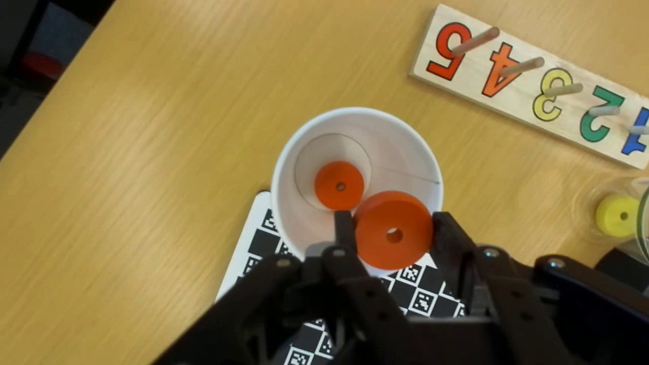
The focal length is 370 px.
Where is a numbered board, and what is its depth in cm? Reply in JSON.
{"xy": [465, 74], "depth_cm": 28.2}
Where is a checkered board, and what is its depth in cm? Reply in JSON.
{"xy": [416, 285], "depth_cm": 30.6}
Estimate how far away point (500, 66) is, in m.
0.283
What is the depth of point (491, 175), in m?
0.308
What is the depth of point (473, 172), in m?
0.306
